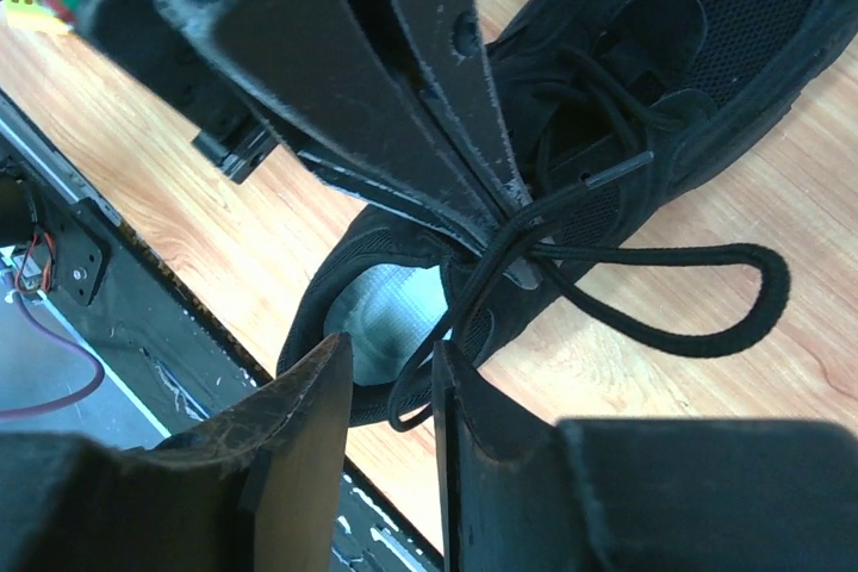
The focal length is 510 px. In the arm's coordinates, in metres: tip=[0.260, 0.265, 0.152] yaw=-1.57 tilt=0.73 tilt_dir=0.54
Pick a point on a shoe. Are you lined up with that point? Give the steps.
Shoe: pixel (648, 84)
Where the gripper would land, going straight down: (510, 253)
Offset right in the picture ≈ 0.061 m
Offset up in the picture ≈ 0.075 m
Picture right, in the arm's axes = (cos(yaw), sin(yaw)) = (cos(-1.57), sin(-1.57)) = (0.001, -1.000)
Picture up, in the arm's axes = (-sin(yaw), cos(yaw)) = (1.000, 0.001)
Move = offset right × picture right + offset up × picture up = 0.061 × (0.001, -1.000) + 0.075 × (1.000, 0.001) = (0.075, -0.061) m
New position = tip + move = (0.260, 0.265) + (0.075, -0.061) = (0.335, 0.204) m
Distance to move = √(0.075² + (-0.061)²) = 0.097 m
Lined up (within 0.02 m)? 0.097 ≥ 0.02, so no
